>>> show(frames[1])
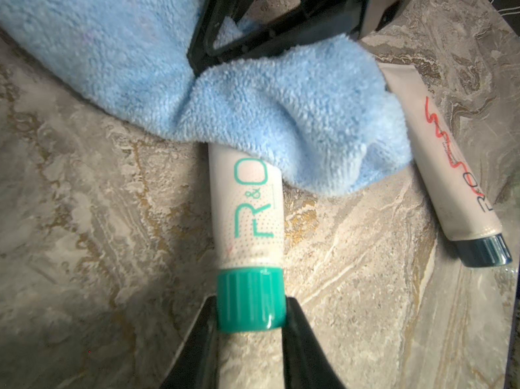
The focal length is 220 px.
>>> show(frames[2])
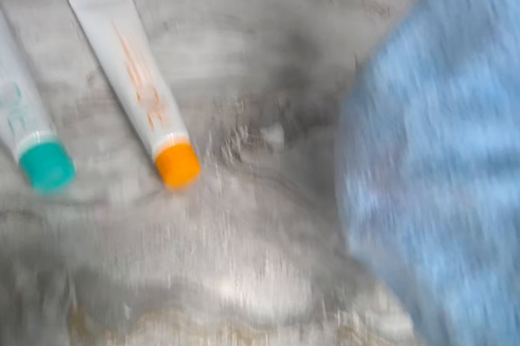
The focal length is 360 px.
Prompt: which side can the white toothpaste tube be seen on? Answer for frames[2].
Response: Left.

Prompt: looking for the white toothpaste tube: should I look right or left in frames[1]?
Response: Right.

